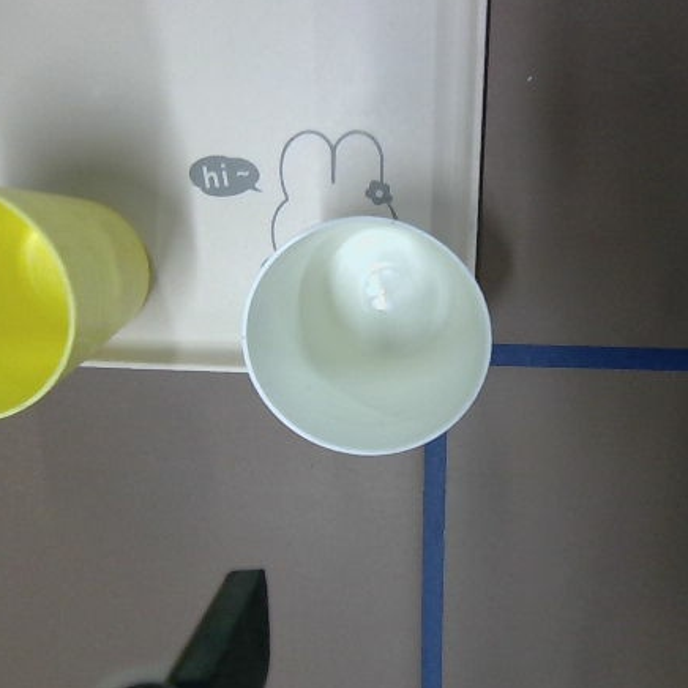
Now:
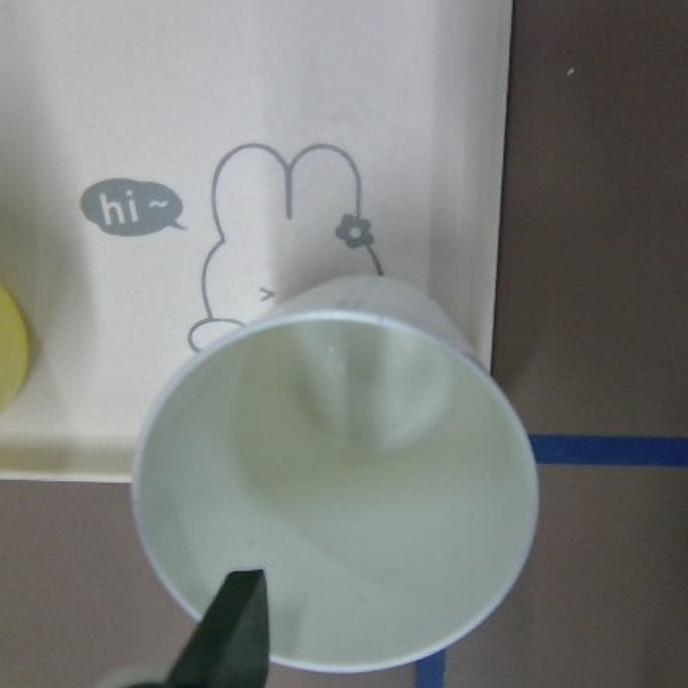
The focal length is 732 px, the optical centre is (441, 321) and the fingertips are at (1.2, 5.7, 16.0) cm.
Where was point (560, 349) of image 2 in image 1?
[525, 278]
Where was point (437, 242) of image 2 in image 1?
[437, 199]
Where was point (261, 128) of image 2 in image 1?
[314, 120]
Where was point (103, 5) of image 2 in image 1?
[210, 40]
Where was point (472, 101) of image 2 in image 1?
[460, 100]
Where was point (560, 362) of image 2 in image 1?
[526, 288]
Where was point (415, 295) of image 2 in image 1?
[421, 233]
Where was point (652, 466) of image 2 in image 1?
[597, 368]
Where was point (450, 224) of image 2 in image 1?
[445, 186]
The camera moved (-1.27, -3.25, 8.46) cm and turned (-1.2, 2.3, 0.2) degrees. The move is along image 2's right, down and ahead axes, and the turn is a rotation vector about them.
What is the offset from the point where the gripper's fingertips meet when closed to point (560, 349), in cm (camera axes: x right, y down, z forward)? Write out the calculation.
Match in image 1: (525, 278)
Lens distortion: small
With the camera's turn undone = (525, 278) rotated by (1.2, -2.3, -0.2) degrees = (495, 263)
Disparity in y = 263 − 349 = -86 px
Pixels from centre = 263 − 321 = -58 px
Depth = (focal length × move down − pixels from centre × move ahead) ÷ disparity = (732 × (-3.25) − (-58) × 8.46) ÷ (-86) = (-2379 − (-490.68)) ÷ (-86) = -1888.32 ÷ (-86) = 22.0 cm
Right of the camera = (x − centre x) × depth ÷ focal length = (560 − 441) × 22.0 ÷ 732 = 3.6 cm
Down from the camera = (y − centre y) × depth ÷ focal length = (349 − 321) × 22.0 ÷ 732 = 0.8 cm
From the fingertips = (right, down, depth) − fingertips = (3.6, 0.8, 22.0) − (1.2, 5.7, 16.0) = (2.4, -4.9, 6.0) cm
Between the fingers? no
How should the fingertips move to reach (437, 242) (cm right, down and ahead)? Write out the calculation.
Match in image 1: (437, 199)
Lens distortion: small
With the camera's turn undone = (437, 199) rotated by (1.2, -2.3, -0.2) degrees = (407, 183)
Disparity in y = 183 − 242 = -59 px
Pixels from centre = 183 − 321 = -138 px
Depth = (focal length × move down − pixels from centre × move ahead) ÷ disparity = (732 × (-3.25) − (-138) × 8.46) ÷ (-59) = (-2379 − (-1167.48)) ÷ (-59) = -1211.52 ÷ (-59) = 20.5 cm
Right of the camera = (x − centre x) × depth ÷ focal length = (437 − 441) × 20.5 ÷ 732 = -0.1 cm
Down from the camera = (y − centre y) × depth ÷ focal length = (242 − 321) × 20.5 ÷ 732 = -2.2 cm
From the fingertips = (right, down, depth) − fingertips = (-0.1, -2.2, 20.5) − (1.2, 5.7, 16.0) = (-1.3, -7.9, 4.5) cm
Between the fingers? no
